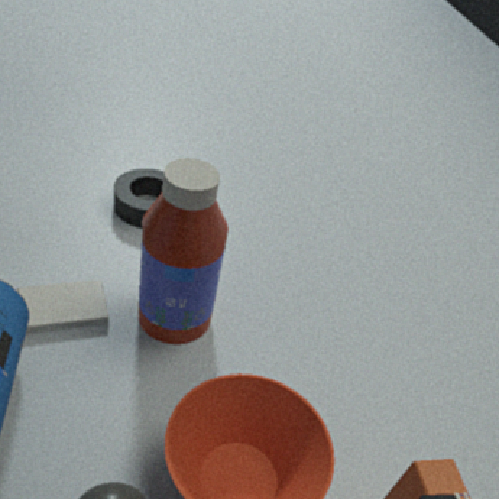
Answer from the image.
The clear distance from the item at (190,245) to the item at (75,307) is 19 mm.
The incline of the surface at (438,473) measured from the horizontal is 0 degrees.
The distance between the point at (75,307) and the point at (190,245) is 103 mm.
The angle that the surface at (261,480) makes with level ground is 0 degrees.
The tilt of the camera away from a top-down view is 50 degrees.
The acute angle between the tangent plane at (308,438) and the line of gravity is 28 degrees.
